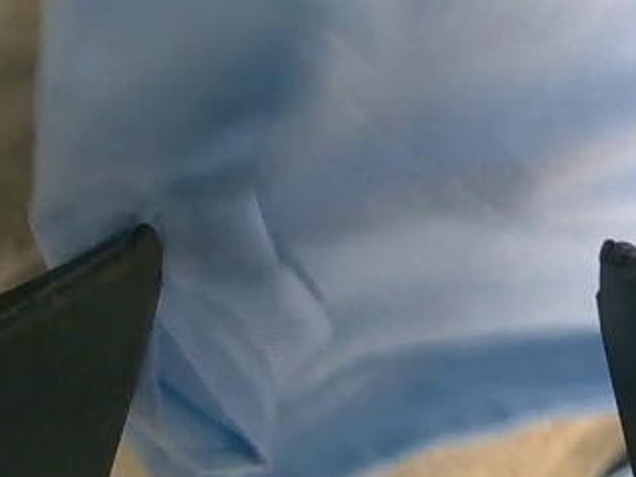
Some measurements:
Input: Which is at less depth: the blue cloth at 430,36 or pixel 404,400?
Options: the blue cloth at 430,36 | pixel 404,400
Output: the blue cloth at 430,36
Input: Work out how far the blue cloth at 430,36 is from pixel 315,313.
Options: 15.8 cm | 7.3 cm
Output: 7.3 cm
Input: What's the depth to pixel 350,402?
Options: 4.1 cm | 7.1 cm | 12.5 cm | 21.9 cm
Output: 21.9 cm
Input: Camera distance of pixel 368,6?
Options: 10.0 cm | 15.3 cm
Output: 15.3 cm
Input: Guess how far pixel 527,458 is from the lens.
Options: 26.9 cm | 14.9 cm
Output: 26.9 cm
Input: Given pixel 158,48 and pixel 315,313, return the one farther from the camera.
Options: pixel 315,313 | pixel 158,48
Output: pixel 315,313
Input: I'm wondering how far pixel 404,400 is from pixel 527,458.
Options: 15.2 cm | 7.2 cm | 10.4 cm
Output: 7.2 cm
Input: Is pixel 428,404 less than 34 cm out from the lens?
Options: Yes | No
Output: Yes
